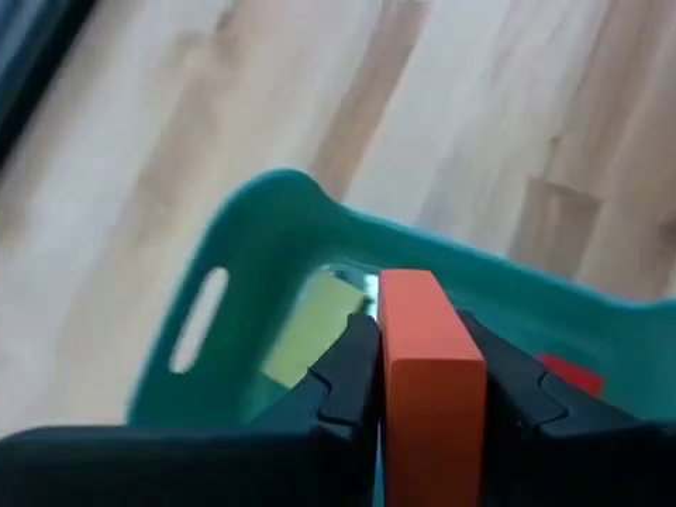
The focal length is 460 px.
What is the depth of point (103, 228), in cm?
28.9
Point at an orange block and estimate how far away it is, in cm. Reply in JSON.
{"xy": [427, 383], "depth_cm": 6.7}
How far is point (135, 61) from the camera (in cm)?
31.0
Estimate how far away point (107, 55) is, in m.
0.316
